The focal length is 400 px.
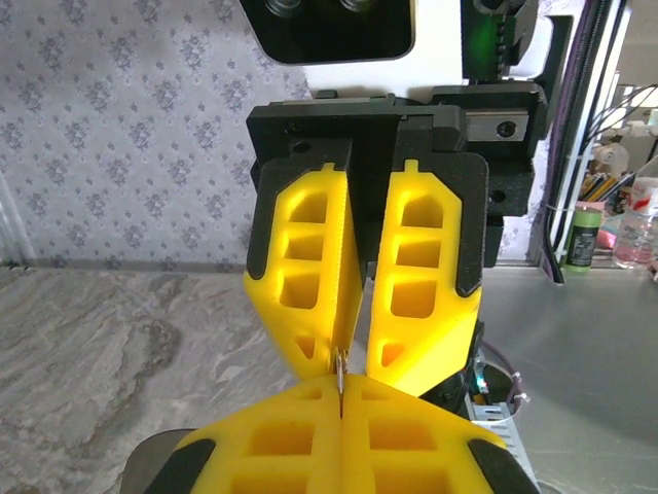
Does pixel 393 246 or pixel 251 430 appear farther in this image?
pixel 393 246

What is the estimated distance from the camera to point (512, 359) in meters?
0.525

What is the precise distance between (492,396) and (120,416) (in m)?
0.429

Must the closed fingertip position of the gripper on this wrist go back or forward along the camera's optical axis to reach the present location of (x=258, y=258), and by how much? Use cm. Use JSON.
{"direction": "forward", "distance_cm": 1.9}

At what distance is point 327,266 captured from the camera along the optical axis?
0.352 feet

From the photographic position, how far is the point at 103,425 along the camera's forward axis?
1.433 feet

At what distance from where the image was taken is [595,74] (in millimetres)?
573

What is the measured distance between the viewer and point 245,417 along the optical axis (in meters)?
0.071

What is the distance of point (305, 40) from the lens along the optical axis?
11.7 centimetres

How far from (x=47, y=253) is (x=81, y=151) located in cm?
25.1

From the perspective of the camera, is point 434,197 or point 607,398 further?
point 607,398

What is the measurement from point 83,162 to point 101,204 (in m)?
0.082

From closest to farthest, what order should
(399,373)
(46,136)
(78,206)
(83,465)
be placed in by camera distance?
(399,373)
(83,465)
(46,136)
(78,206)

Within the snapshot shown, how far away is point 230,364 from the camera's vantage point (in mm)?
519

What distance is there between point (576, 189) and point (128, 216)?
80.2 cm

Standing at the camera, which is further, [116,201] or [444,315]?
[116,201]

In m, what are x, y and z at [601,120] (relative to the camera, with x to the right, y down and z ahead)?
(0.403, -0.190, 0.600)

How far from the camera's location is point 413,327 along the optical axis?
96mm

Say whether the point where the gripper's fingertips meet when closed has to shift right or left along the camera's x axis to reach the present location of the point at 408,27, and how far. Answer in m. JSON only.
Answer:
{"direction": "right", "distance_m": 0.019}

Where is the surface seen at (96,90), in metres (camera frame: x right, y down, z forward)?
(-0.396, -0.262, 0.664)

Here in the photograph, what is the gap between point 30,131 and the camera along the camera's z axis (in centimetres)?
70.1

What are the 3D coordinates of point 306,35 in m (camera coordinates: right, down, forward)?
(-0.008, -0.061, 0.116)

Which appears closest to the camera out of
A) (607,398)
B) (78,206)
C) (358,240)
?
(358,240)

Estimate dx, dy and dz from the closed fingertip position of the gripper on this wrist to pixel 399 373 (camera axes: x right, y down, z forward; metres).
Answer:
(0.014, -0.006, 0.000)

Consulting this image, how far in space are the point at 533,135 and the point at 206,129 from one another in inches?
25.31

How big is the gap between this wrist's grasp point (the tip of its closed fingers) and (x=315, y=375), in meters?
0.009

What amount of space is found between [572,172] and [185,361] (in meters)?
0.647
